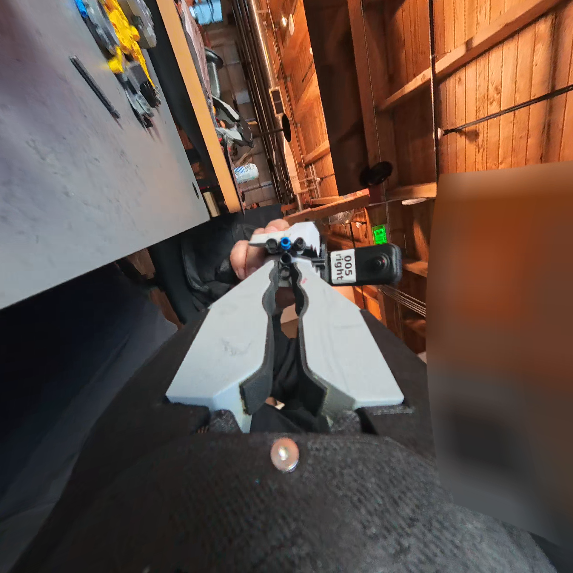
Prompt: How far from the camera would you say the grey table at (77,173) is? A rough figure will do.
Response: Around 12cm

Prompt: Where along the depth axis is the spot at (50,533), counting from the camera? A rough figure will do.
Response: Around 4cm

Prompt: Estimate how far from the lens the spot at (439,116) is. A rough figure will do.
Response: Around 303cm

Prompt: Please report the distance between the lens and the spot at (452,163). A rough figure will do.
Response: Around 302cm

